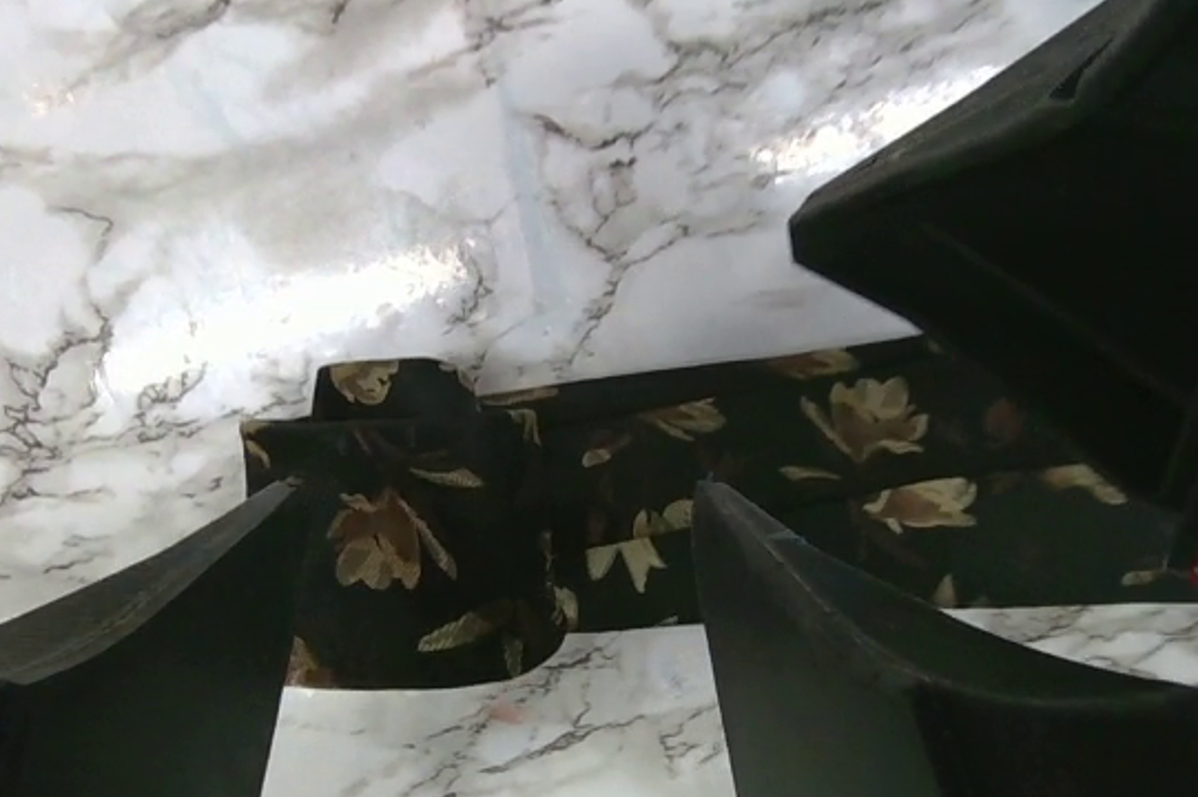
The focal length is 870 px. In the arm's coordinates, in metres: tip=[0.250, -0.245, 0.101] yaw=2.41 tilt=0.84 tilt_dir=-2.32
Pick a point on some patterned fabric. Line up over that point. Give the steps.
Patterned fabric: at (494, 525)
Where the gripper would land: (499, 487)
Gap right in the image ≈ -0.001 m
Gap up in the image ≈ -0.008 m
Image right, in the arm's axes = (cos(yaw), sin(yaw)) = (cos(2.41), sin(2.41)) = (-0.744, 0.668)
Image up, in the arm's axes = (-sin(yaw), cos(yaw)) = (-0.668, -0.744)
Move = gap right × image right + gap up × image up = -0.001 × (-0.744, 0.668) + (-0.008) × (-0.668, -0.744) = (0.006, 0.005) m
Target = tip + move = (0.250, -0.245) + (0.006, 0.005) = (0.256, -0.240) m
Distance to move = √(0.006² + 0.005²) = 0.008 m
Lined up already (within 0.02 m)? 0.008 < 0.02, so yes
